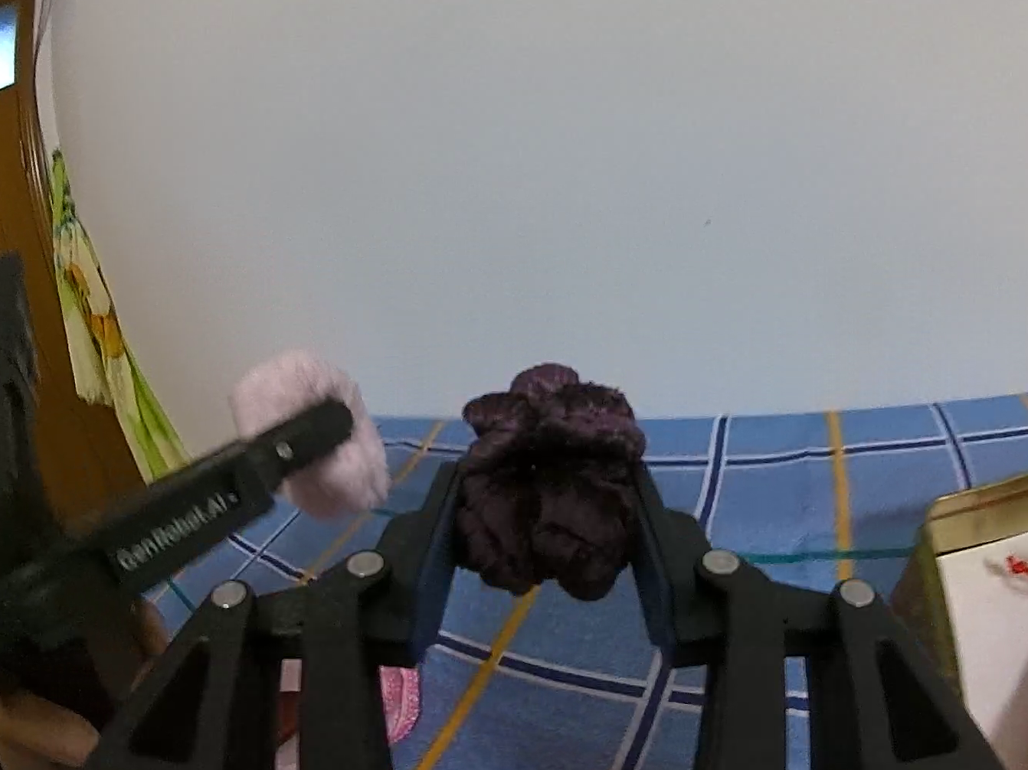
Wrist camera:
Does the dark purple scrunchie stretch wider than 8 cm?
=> No.
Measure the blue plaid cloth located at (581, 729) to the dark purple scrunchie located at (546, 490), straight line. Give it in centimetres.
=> 11.6
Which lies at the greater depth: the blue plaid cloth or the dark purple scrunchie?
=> blue plaid cloth
